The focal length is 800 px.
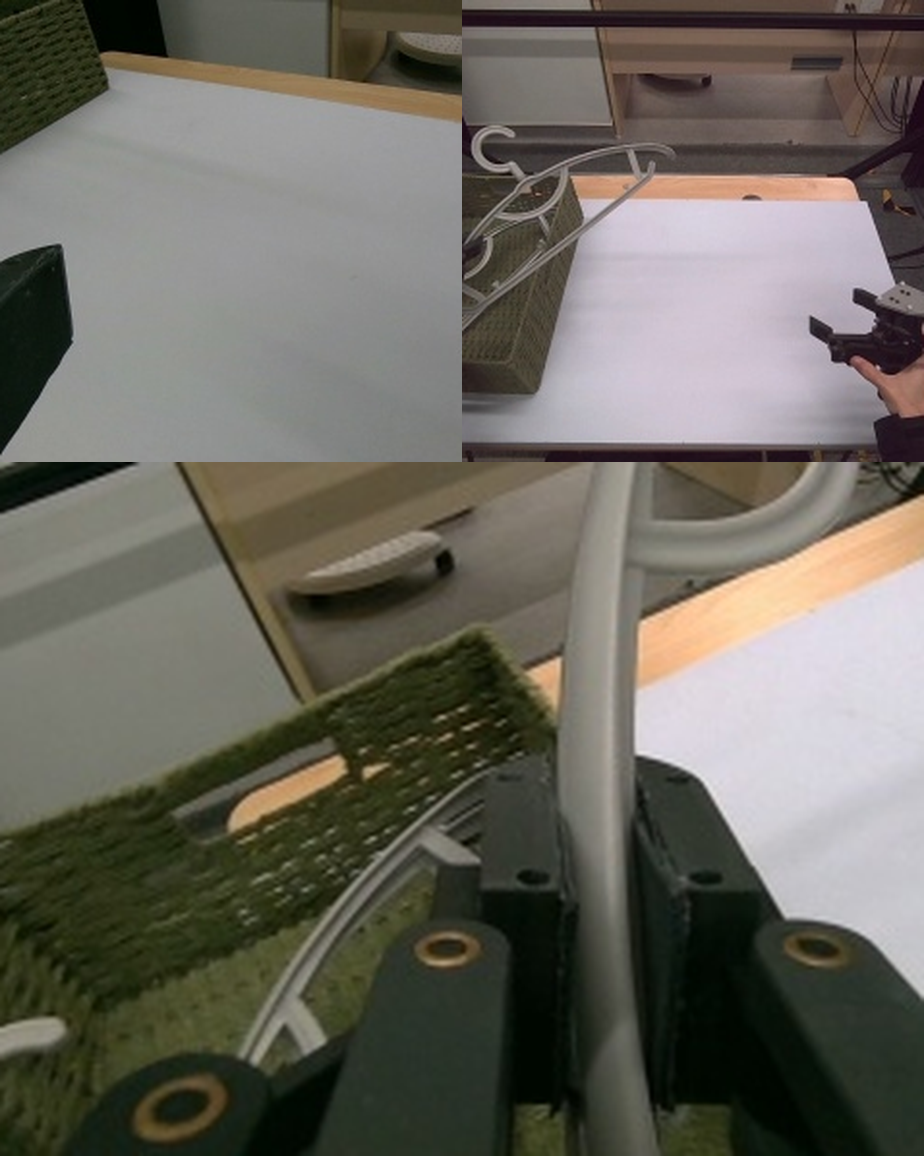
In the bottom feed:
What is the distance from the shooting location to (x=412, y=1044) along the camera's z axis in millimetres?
62

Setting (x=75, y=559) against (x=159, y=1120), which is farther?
(x=75, y=559)

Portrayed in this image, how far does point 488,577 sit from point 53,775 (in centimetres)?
103.8

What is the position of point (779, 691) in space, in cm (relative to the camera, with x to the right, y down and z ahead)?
(18.7, -6.9, 45.4)

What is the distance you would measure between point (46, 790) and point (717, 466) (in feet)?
5.39

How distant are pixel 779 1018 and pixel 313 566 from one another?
4.883ft

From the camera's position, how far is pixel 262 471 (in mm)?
1325

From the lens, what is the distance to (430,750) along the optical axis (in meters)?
0.40

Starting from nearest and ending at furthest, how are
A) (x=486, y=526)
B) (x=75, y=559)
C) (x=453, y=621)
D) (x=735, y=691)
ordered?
(x=735, y=691) < (x=75, y=559) < (x=453, y=621) < (x=486, y=526)

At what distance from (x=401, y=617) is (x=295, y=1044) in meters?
1.66

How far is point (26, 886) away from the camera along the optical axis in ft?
1.20

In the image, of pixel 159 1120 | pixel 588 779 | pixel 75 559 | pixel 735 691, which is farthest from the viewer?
pixel 75 559

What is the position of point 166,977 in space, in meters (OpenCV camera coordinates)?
(-0.148, 0.085, 0.414)

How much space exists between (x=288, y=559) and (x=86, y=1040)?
1.18m

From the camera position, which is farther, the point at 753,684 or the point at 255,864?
the point at 753,684

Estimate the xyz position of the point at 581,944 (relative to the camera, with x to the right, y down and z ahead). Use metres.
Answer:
(0.013, 0.015, 0.088)

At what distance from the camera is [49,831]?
0.36 meters

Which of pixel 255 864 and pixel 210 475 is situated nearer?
pixel 255 864

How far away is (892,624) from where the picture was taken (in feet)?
1.54

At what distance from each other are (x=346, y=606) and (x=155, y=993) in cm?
168.6

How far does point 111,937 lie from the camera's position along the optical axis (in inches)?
15.53

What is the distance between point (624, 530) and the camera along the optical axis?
12.0 centimetres

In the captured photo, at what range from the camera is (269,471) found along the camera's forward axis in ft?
4.36
